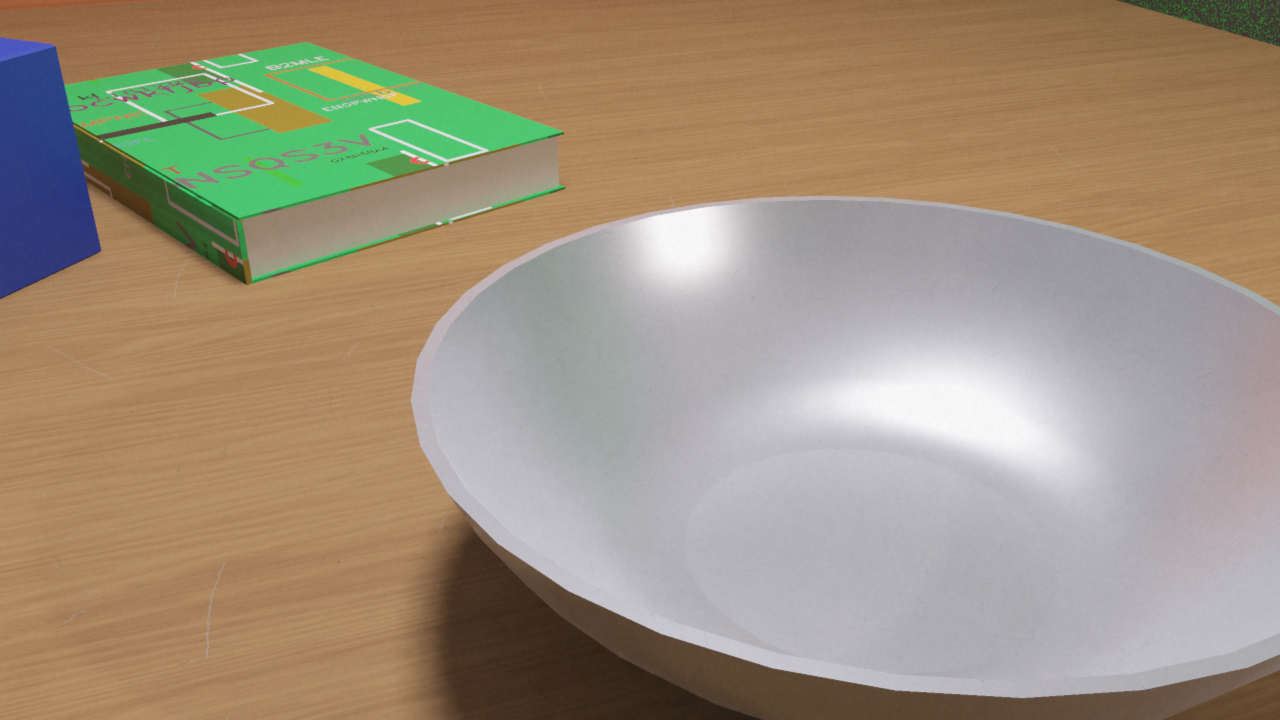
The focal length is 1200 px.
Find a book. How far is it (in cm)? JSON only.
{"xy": [301, 155], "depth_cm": 42.4}
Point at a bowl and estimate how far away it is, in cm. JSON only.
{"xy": [876, 458], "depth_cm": 28.5}
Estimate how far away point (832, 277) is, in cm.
31.1
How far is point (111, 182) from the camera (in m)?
0.445
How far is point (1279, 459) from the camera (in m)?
0.237
